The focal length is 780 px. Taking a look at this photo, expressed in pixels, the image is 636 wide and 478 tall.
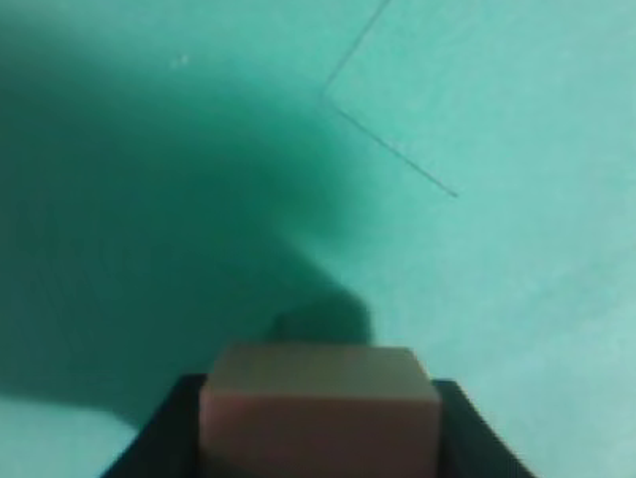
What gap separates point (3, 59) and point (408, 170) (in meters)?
0.065

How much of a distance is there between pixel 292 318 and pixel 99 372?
3.5 centimetres

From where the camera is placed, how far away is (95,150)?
0.123m

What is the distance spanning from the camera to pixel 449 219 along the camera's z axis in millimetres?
127

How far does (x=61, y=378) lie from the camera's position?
0.136 m

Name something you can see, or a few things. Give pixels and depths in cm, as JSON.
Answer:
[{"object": "cube", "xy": [316, 462], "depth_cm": 9.8}]

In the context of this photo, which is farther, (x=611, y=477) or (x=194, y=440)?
(x=611, y=477)

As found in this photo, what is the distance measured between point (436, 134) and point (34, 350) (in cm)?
7.7

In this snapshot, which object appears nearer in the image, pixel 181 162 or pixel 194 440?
pixel 194 440

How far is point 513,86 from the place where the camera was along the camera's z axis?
0.120 m

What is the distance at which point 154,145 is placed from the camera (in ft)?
0.404

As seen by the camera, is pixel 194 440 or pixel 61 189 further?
pixel 61 189

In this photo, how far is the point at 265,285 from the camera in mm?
131

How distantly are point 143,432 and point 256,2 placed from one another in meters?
0.064

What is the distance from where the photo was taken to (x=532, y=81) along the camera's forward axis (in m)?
0.120

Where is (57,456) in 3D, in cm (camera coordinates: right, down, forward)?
(-4.6, 3.9, 14.1)

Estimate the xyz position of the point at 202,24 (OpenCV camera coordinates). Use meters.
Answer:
(-0.018, -0.033, 0.117)

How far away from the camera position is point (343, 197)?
0.126 m
